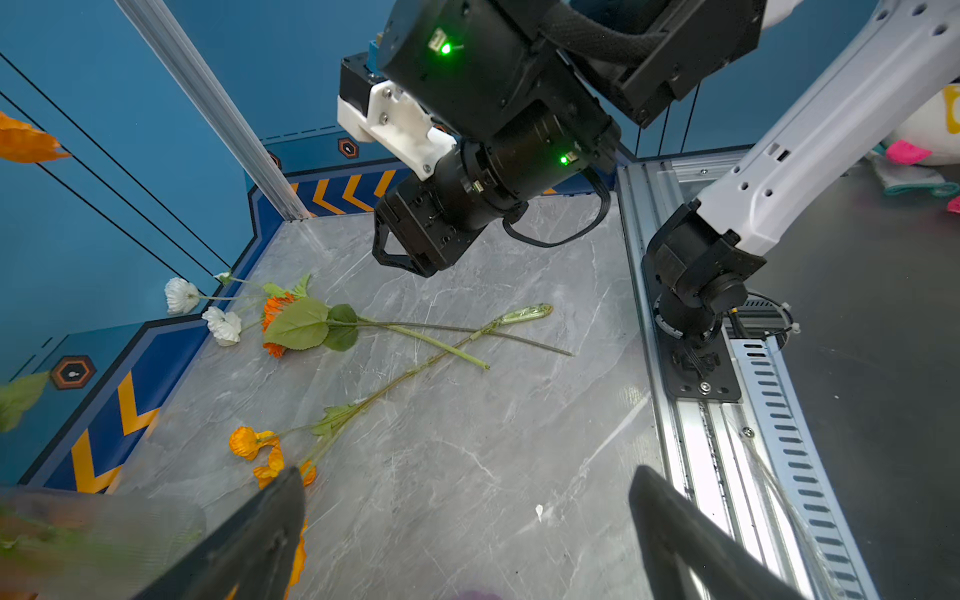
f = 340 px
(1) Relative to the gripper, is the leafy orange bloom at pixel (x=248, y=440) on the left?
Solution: Yes.
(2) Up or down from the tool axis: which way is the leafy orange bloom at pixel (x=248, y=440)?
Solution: Down.
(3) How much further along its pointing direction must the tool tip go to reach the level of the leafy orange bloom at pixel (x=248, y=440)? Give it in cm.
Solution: 24.2 cm.
